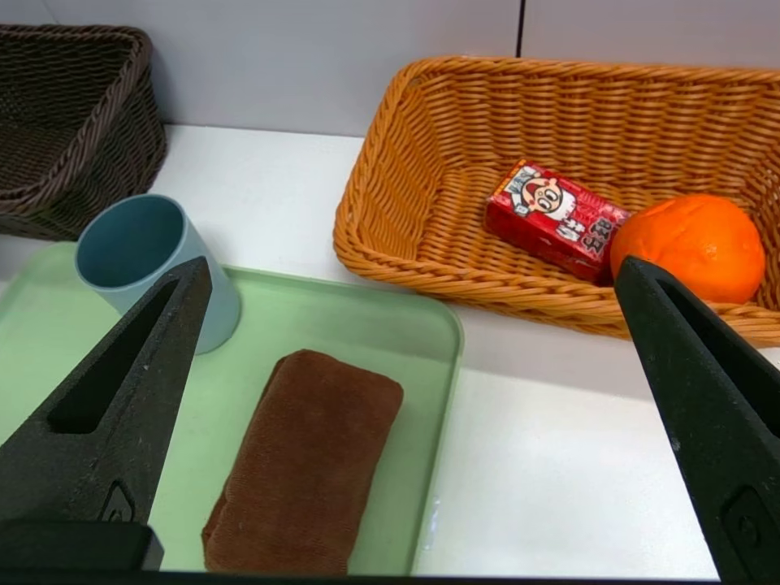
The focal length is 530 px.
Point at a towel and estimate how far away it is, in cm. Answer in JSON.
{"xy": [280, 530], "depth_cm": 26.4}
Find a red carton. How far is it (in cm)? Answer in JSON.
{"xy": [547, 214], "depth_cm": 35.6}
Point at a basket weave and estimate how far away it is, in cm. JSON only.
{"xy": [756, 136], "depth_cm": 35.0}
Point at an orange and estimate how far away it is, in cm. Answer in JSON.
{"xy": [691, 232], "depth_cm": 28.2}
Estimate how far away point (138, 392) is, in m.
0.081
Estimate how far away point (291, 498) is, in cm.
27.0
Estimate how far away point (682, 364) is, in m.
0.090
